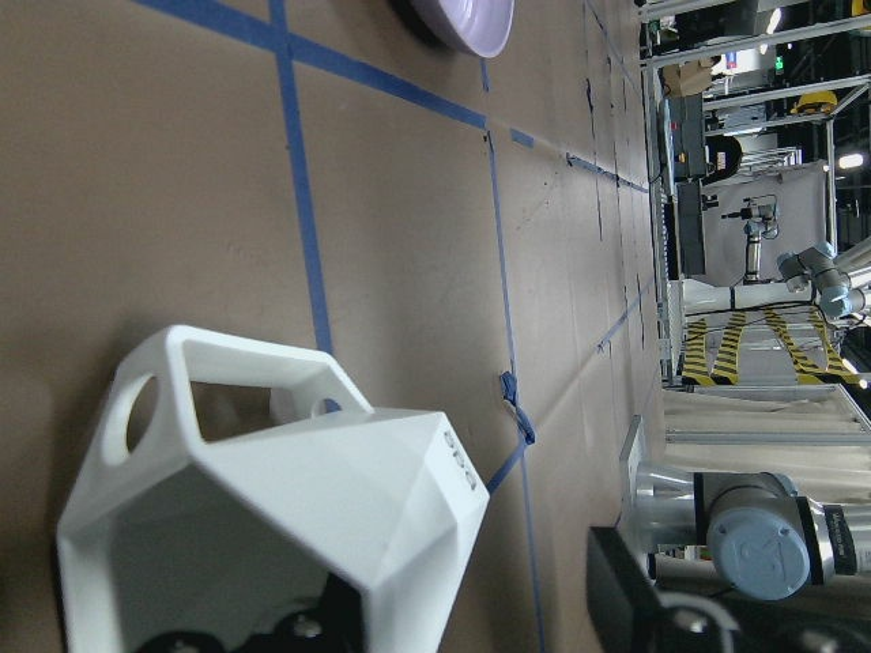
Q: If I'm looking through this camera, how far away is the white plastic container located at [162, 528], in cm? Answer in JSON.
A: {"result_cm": 16.3}
